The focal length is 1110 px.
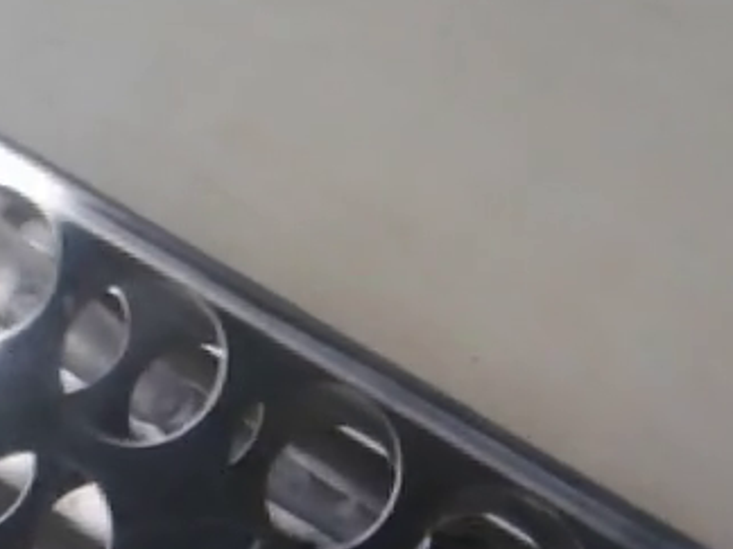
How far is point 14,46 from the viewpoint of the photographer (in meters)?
0.26

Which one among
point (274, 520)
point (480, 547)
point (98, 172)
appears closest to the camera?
point (480, 547)

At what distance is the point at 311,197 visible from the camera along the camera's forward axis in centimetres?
24.1

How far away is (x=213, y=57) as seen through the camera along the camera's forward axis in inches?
9.94

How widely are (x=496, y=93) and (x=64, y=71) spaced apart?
9.7 centimetres

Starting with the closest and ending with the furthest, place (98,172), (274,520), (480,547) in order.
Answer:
(480,547), (274,520), (98,172)

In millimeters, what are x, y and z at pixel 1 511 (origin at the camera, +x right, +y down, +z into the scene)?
(-46, 30, 141)

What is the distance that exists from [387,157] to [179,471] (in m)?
0.12

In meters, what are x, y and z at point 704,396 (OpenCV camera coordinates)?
(0.067, 0.024, 0.221)

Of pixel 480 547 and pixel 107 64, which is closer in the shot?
pixel 480 547

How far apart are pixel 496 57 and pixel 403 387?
4.96 inches

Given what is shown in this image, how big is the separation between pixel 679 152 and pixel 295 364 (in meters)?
0.13

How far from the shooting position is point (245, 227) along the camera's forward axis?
9.44 inches

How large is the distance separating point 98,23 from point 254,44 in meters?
0.04

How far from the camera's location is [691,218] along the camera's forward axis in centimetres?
23.3

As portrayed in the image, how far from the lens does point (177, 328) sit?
0.14 m

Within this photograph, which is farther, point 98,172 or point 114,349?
point 98,172

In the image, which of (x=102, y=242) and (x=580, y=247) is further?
(x=580, y=247)

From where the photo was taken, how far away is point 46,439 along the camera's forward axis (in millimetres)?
141

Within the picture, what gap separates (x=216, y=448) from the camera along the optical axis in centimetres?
14.0

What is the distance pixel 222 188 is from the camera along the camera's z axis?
243 millimetres

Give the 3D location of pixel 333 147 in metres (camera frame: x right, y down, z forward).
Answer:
(-0.007, -0.028, 0.244)

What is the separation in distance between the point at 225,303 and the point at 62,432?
0.03 meters
